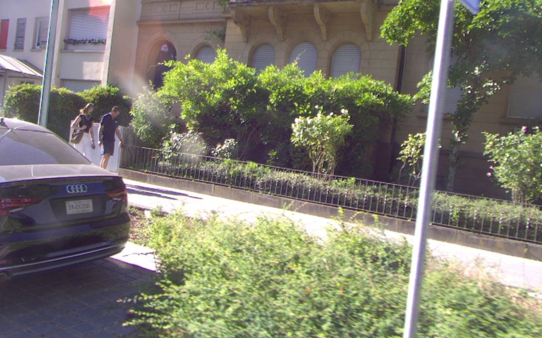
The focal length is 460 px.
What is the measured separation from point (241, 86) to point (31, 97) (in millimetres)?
6793

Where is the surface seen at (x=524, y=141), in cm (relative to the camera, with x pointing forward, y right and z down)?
(850, 457, -49)

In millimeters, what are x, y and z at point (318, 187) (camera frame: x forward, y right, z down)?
(9293, 958, 347)

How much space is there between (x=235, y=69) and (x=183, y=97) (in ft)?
7.61

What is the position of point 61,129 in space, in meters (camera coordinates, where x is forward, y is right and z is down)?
(14.36, -6.78, -1.24)

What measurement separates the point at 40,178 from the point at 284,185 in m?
6.45

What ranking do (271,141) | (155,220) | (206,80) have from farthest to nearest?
1. (206,80)
2. (271,141)
3. (155,220)

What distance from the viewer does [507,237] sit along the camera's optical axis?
7697 mm

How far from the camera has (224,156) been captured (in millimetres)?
11240

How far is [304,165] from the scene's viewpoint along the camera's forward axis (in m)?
10.9

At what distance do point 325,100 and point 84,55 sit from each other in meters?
11.0

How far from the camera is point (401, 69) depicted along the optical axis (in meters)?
12.8

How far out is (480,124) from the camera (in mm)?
11981

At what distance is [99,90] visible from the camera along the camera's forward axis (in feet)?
54.1

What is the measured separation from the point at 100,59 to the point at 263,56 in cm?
692

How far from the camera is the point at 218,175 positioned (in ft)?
34.2

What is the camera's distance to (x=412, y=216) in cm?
846

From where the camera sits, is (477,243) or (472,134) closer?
(477,243)

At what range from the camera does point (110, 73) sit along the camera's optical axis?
667 inches

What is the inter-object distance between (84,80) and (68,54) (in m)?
1.51

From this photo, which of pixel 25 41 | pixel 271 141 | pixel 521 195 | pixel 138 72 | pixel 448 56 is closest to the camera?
pixel 448 56

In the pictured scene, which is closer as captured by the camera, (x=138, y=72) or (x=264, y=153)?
(x=264, y=153)

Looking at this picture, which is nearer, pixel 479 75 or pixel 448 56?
pixel 448 56
